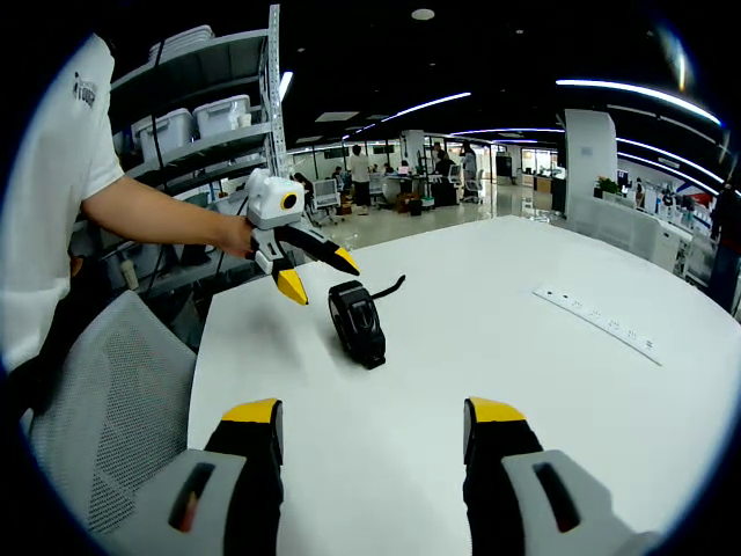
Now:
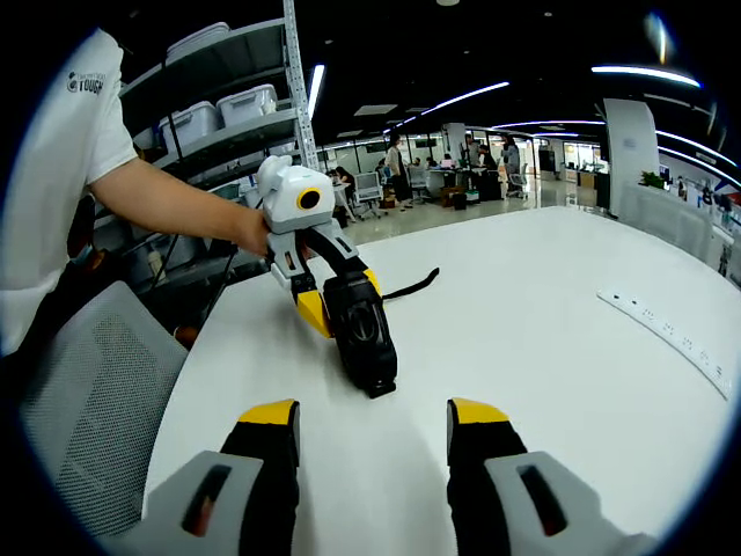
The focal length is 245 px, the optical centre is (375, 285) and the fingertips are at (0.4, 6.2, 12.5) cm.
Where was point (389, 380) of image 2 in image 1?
[380, 355]
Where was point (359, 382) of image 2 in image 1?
[358, 358]
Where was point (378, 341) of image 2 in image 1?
[373, 328]
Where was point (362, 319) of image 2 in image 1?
[365, 311]
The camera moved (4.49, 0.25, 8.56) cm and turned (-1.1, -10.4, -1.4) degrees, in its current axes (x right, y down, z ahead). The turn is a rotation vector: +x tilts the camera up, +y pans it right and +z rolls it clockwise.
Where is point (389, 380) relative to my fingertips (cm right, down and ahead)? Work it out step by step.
Same point in image 1: (380, 355)
Lens distortion: small
With the camera's turn undone = (380, 355) rotated by (1.1, 10.4, 1.4) degrees = (423, 352)
Parallax in x = 423 - 389 = 34 px
Pixels from centre = 423 - 375 = 48 px
Depth = (focal length × move right - pixels from centre × move ahead) / parallax = (245 × 4.49 - 48 × 8.56) / 34 = (1100.05 - 410.88) / 34 = 689.17 / 34 = 20.3 cm
Right of the camera ≈ 1.2 cm
Down from the camera ≈ 8.3 cm
Offset = (right, down, depth) - fingertips = (1.2, 8.3, 20.3) - (0.4, 6.2, 12.5) = (0.8, 2.1, 7.8) cm
Between the fingers? no
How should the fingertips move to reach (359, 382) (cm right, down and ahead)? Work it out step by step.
Same point in image 1: (358, 358)
Lens distortion: small
With the camera's turn undone = (358, 358) rotated by (1.1, 10.4, 1.4) degrees = (401, 353)
Parallax in x = 401 - 359 = 42 px
Pixels from centre = 401 - 375 = 26 px
Depth = (focal length × move right - pixels from centre × move ahead) / parallax = (245 × 4.49 - 26 × 8.56) / 42 = (1100.05 - 222.56) / 42 = 877.49 / 42 = 20.9 cm
Right of the camera ≈ -1.4 cm
Down from the camera ≈ 8.8 cm
Offset = (right, down, depth) - fingertips = (-1.4, 8.8, 20.9) - (0.4, 6.2, 12.5) = (-1.8, 2.6, 8.4) cm
Between the fingers? no
